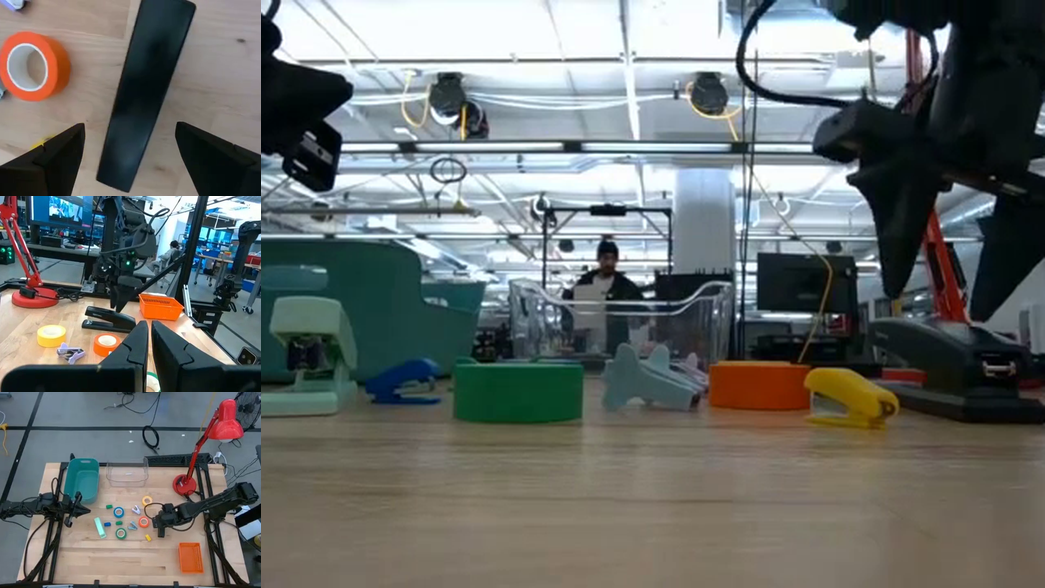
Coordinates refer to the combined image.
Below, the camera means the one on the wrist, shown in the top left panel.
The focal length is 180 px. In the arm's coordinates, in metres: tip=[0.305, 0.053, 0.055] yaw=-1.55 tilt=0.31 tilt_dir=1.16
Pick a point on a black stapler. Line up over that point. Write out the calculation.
Black stapler: pixel (147, 93)
Where the gripper would land: (133, 123)
Error right in the image: about 0.009 m
Error up in the image: about 0.021 m
Image right, in the arm's axes = (cos(yaw), sin(yaw)) = (cos(-1.55), sin(-1.55)) = (0.021, -1.000)
Image up, in the arm's axes = (-sin(yaw), cos(yaw)) = (1.000, 0.021)
Move = error right * image right + error up * image up = 0.009 * (0.021, -1.000) + 0.021 * (1.000, 0.021) = (0.021, -0.009) m
Target = tip + move = (0.305, 0.053) + (0.021, -0.009) = (0.326, 0.044) m
Length of the move = sqrt(0.021^2 + (-0.009)^2) = 0.023 m
Lined up before the move (within 0.02 m)? 0.023 >= 0.02, so no
